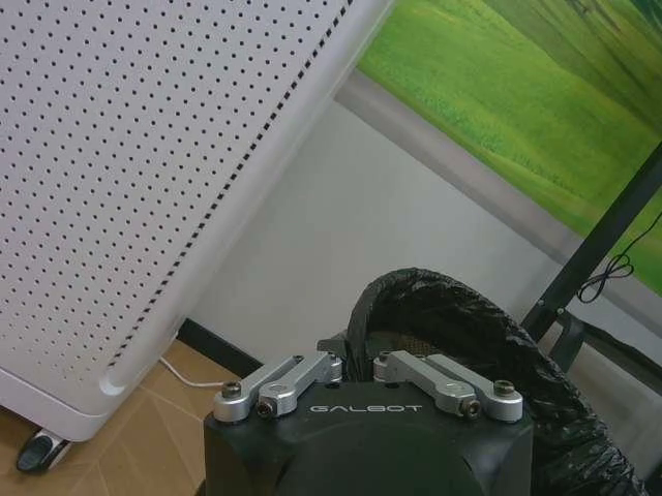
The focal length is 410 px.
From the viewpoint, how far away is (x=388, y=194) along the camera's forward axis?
977 mm

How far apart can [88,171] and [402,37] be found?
0.749 m

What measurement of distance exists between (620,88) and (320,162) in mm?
739

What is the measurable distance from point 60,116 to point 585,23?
3.564ft

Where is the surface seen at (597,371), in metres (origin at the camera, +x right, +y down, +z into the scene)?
(0.710, 0.314, 1.086)

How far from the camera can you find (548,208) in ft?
3.296

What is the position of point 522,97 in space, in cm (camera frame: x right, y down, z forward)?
(45.0, -37.1, 95.8)

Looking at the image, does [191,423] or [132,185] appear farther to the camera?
[191,423]

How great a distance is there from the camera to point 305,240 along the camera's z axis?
0.984 metres

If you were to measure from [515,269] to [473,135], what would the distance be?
1.143 feet

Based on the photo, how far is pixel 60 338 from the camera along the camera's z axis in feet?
1.612

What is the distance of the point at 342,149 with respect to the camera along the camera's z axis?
95.4 centimetres

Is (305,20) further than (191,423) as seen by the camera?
No

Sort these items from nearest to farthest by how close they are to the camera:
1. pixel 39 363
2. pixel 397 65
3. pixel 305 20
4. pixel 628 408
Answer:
pixel 305 20, pixel 39 363, pixel 397 65, pixel 628 408

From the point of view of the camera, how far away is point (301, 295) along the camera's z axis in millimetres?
1006

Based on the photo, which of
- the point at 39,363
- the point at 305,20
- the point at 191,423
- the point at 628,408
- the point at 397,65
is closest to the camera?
the point at 305,20

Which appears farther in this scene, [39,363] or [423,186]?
[423,186]

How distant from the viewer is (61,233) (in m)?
0.471

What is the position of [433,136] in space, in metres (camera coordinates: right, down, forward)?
(0.240, -0.277, 0.961)

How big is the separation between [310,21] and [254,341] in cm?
76.0

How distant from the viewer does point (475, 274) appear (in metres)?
1.021

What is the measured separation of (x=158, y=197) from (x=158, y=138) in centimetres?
6.6

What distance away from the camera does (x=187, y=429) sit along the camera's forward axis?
0.753m
